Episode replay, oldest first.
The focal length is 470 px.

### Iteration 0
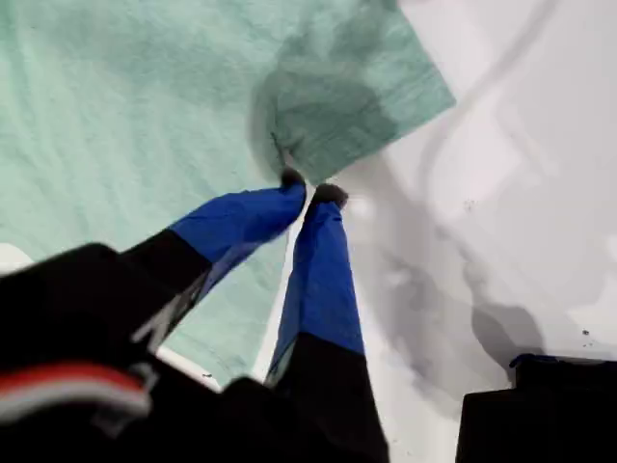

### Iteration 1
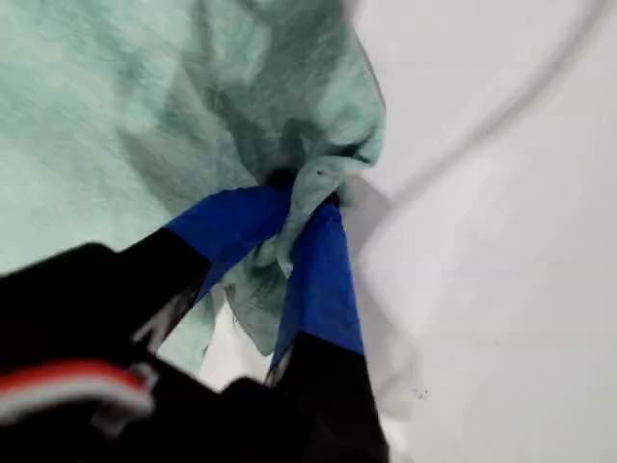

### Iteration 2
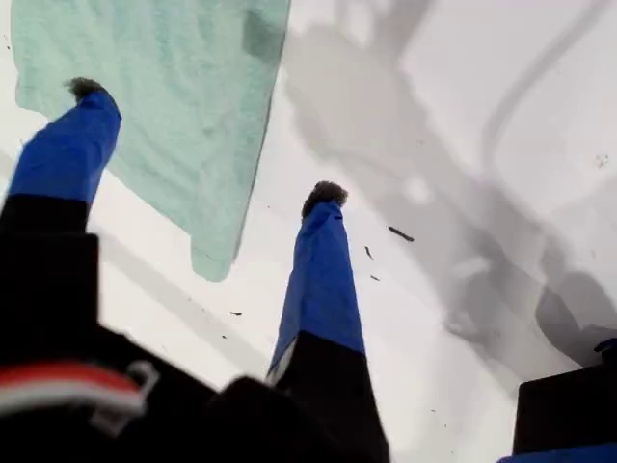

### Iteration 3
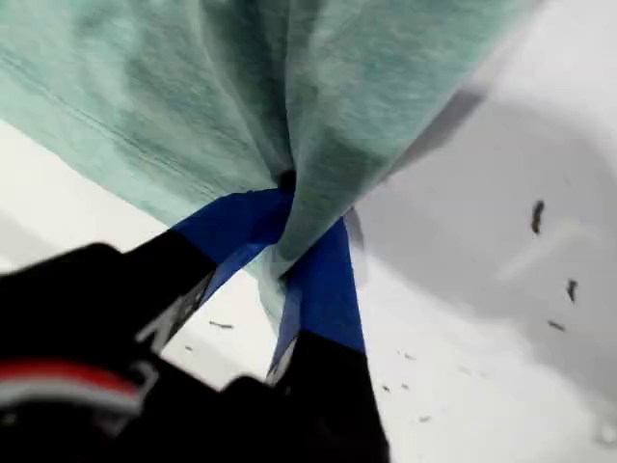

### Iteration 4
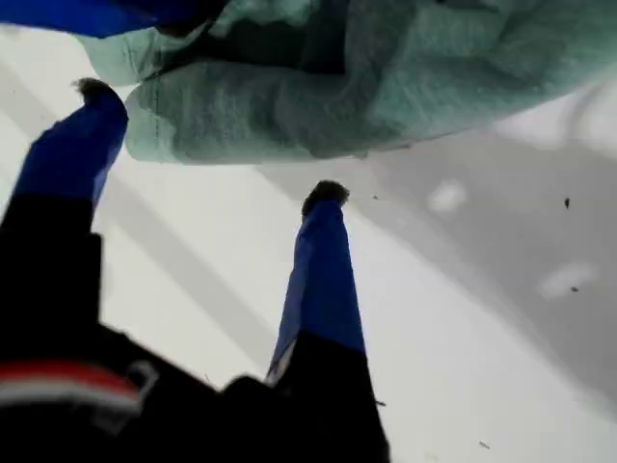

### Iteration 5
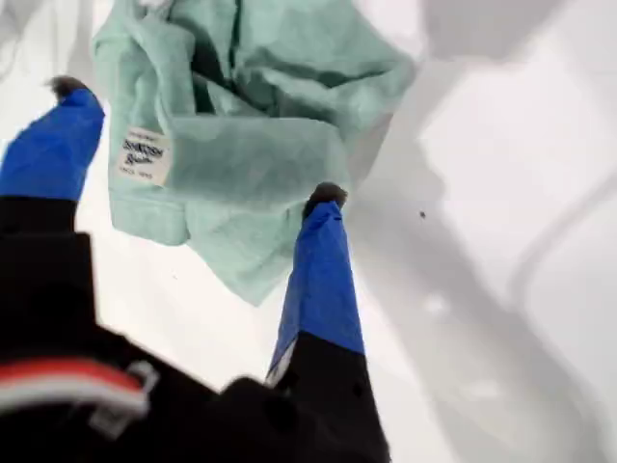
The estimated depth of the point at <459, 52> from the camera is 21.3 centimeters.
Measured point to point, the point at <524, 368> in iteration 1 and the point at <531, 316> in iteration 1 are 3.2 centimeters apart.
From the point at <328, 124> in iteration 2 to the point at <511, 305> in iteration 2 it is 13.1 centimeters.
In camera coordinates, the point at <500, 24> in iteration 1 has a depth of 13.3 centimeters.
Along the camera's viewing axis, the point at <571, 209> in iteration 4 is 14.0 centimeters out.
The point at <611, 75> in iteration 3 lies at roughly 11.1 centimeters from the camera.
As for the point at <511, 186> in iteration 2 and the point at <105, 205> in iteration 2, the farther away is the point at <105, 205> in iteration 2.
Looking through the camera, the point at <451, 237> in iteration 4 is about 16.5 centimeters away.
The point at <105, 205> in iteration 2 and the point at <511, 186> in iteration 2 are 30.0 centimeters apart.
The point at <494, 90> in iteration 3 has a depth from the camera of 12.2 centimeters.
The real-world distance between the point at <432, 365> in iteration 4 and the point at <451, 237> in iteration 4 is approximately 6.6 centimeters.
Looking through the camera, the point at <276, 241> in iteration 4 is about 21.1 centimeters away.
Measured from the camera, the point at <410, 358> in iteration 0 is 29.2 centimeters away.
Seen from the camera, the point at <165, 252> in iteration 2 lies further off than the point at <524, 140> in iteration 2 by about 16.8 centimeters.
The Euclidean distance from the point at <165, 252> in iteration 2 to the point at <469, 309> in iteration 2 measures 23.1 centimeters.
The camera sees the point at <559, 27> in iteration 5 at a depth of 19.2 centimeters.
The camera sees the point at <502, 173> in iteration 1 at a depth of 15.9 centimeters.
